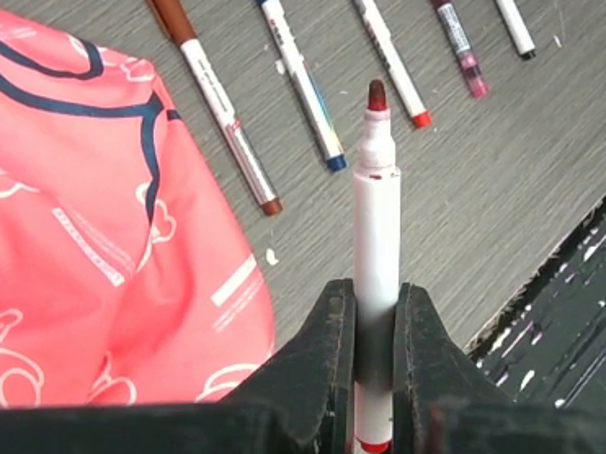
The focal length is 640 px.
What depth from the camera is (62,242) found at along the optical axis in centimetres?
27.7

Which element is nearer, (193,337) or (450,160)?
(193,337)

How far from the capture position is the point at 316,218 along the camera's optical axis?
1.162ft

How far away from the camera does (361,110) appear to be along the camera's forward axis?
1.202 ft

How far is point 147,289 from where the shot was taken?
0.990 feet

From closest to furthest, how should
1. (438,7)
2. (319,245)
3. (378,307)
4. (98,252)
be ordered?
1. (378,307)
2. (98,252)
3. (319,245)
4. (438,7)

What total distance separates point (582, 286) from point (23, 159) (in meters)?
0.318

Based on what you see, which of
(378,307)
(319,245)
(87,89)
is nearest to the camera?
(378,307)

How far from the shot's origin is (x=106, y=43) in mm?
339

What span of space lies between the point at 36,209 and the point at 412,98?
0.670 ft

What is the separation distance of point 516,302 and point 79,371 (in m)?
0.246

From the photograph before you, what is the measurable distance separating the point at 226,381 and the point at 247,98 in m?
0.150

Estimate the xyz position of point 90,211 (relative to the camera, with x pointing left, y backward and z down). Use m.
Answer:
(0.091, -0.290, -0.007)

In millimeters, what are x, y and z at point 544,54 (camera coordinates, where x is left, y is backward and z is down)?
(-156, -399, -112)

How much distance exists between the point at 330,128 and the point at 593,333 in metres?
0.209

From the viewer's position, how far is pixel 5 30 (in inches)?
12.01

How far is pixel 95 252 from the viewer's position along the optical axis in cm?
28.1

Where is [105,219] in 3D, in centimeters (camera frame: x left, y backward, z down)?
(8.5, -29.0, -0.3)

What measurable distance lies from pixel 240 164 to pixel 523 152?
17.6cm

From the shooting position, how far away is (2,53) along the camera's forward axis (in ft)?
0.975

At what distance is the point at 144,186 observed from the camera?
11.73 inches

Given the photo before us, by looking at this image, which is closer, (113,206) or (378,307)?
(378,307)

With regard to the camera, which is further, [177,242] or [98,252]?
[177,242]
